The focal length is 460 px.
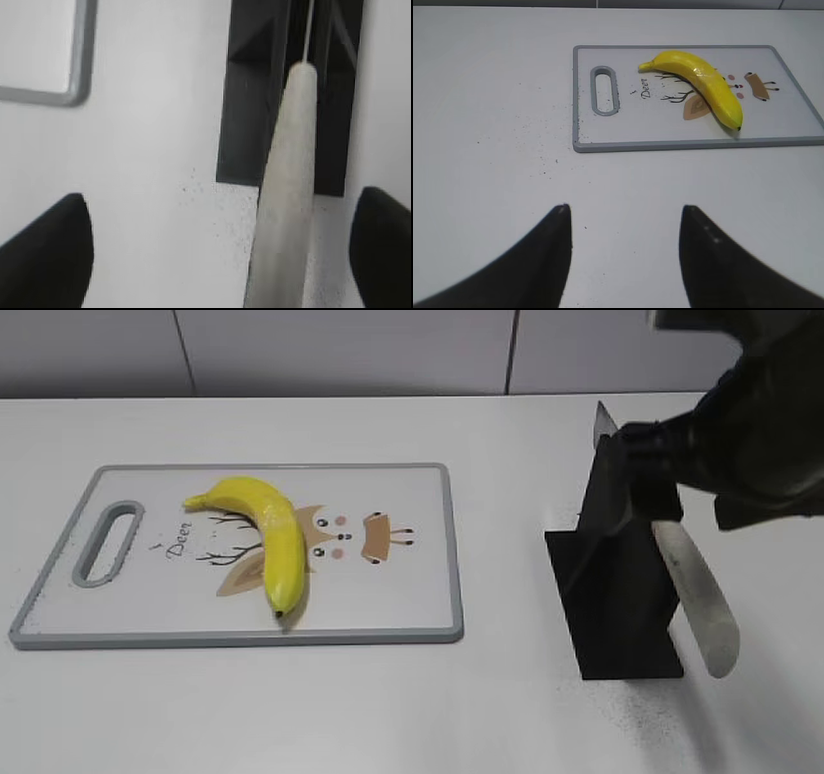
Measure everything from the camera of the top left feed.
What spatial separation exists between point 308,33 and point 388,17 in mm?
144

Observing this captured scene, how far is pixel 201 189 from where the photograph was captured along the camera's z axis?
29.4 cm

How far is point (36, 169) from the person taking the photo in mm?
308

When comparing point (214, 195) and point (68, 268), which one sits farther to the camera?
point (214, 195)

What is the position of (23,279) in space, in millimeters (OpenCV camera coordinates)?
(-33, 22, 86)

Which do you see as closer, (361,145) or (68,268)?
(68,268)

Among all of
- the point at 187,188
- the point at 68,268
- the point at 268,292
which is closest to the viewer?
the point at 68,268

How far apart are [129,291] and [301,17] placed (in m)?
0.22

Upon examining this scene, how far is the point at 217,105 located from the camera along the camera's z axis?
28.8 centimetres

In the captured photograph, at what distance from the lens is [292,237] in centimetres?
14.3

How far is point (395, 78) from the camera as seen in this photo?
27.0 centimetres

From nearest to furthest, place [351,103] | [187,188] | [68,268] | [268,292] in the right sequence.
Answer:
[68,268] → [268,292] → [351,103] → [187,188]

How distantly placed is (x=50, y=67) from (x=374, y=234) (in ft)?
0.80

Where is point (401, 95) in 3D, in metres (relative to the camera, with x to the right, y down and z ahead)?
(0.118, -0.036, 0.271)

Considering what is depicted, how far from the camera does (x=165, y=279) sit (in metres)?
0.30

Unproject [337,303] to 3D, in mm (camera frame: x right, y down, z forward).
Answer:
(82, 93, 287)

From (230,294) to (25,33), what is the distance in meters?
0.21

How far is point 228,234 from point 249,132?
0.217ft

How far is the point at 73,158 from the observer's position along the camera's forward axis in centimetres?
30.4

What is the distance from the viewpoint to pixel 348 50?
223mm

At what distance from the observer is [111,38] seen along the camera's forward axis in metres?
0.29

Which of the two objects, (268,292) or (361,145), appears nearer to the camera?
(268,292)

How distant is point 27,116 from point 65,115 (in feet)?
0.08
